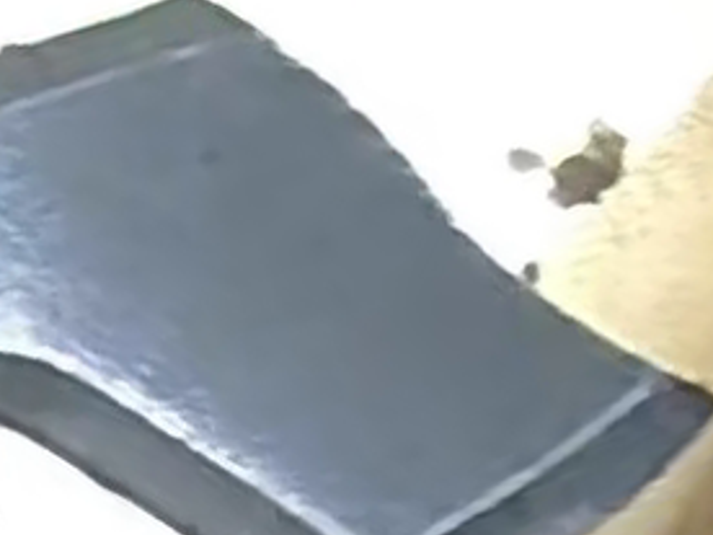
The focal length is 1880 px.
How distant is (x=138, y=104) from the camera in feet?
0.905

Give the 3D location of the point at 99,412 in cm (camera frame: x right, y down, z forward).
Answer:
(-3.3, 1.9, 24.3)

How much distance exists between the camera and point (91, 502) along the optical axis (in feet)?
0.770

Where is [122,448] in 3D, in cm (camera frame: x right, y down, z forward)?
(-3.0, 2.3, 24.0)

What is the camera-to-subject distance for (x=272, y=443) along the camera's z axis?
0.242 metres

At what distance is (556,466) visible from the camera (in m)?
0.241

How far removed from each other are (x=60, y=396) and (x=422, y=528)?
5.0 centimetres

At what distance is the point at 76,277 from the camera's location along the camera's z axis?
25.5 cm

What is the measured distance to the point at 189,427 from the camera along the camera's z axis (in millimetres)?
242

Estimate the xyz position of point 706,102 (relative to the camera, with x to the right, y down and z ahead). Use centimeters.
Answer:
(5.5, -2.6, 30.4)

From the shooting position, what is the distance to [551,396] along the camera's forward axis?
0.819ft

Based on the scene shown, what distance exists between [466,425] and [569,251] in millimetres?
43

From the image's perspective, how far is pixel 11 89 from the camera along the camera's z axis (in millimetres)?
273

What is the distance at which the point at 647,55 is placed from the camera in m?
0.304
